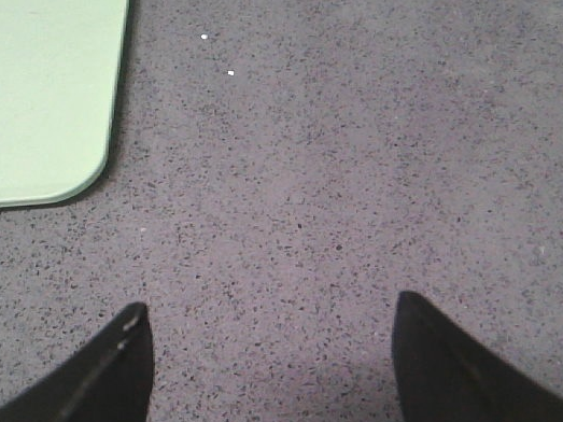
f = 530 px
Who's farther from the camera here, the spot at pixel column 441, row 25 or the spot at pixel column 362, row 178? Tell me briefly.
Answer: The spot at pixel column 441, row 25, it's more distant.
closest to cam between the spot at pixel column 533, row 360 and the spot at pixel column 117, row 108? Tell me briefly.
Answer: The spot at pixel column 533, row 360, it seems.
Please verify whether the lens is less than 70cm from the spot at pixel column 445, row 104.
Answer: yep
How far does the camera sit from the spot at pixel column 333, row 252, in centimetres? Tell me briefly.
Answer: Looks like 30.9cm.
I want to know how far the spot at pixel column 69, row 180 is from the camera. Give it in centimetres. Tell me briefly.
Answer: About 33.7cm.
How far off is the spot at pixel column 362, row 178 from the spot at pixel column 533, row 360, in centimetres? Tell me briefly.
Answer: Approximately 13.7cm.
